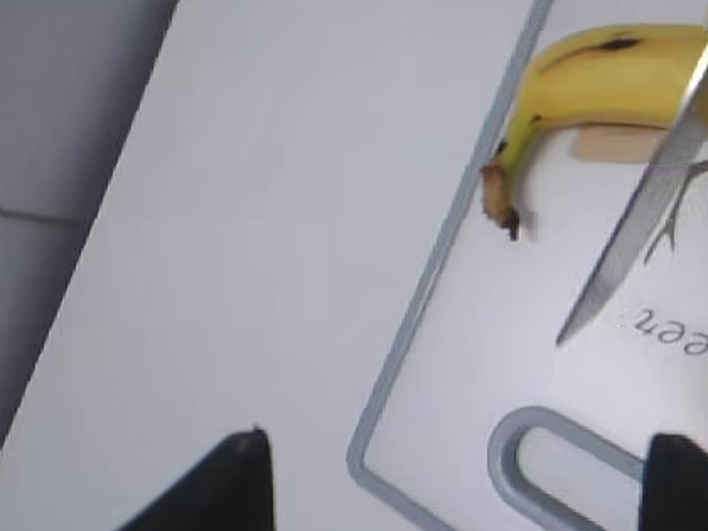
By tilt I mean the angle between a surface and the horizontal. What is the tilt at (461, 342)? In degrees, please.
1°
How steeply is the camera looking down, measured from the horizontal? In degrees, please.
55°
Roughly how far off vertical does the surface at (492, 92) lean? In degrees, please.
90°
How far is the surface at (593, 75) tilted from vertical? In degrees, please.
75°
